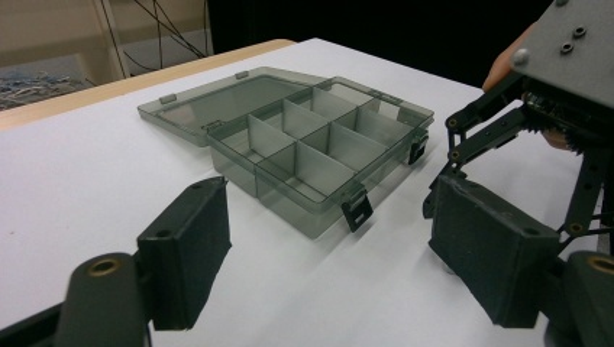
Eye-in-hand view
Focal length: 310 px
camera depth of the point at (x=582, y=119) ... 167 mm
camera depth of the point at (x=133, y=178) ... 312 mm
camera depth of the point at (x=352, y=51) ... 580 mm
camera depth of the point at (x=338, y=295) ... 209 mm
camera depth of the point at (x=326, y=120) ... 307 mm
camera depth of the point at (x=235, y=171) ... 276 mm
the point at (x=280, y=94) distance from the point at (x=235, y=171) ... 205 mm
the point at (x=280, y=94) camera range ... 447 mm
